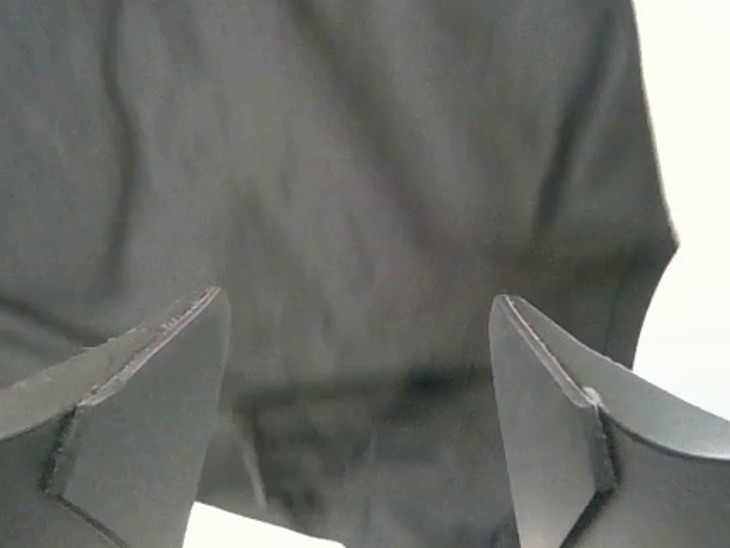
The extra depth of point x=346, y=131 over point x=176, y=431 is 15.9 centimetres.
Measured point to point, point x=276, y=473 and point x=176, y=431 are 27.1 centimetres apart.
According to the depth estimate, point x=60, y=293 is 38.7 centimetres from the camera.
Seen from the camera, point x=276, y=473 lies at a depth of 37.6 centimetres.
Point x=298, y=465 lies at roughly 36.7 centimetres from the camera.
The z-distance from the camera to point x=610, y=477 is 7.5 centimetres.
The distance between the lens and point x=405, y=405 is 32.3 centimetres.
